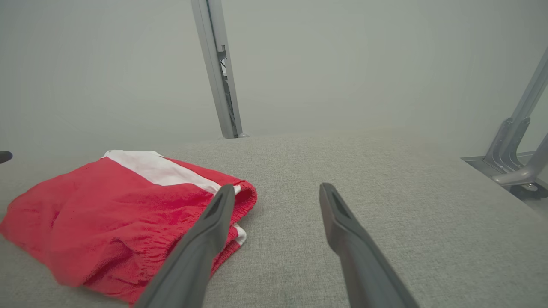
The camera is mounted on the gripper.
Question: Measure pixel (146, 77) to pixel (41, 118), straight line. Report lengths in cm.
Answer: 38.6

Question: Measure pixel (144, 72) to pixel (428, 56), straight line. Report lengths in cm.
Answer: 81.0

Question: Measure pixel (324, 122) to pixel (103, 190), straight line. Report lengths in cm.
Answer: 62.4

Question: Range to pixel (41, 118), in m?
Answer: 0.635

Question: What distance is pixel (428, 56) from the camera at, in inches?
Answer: 23.2

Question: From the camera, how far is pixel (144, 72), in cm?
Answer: 58.5

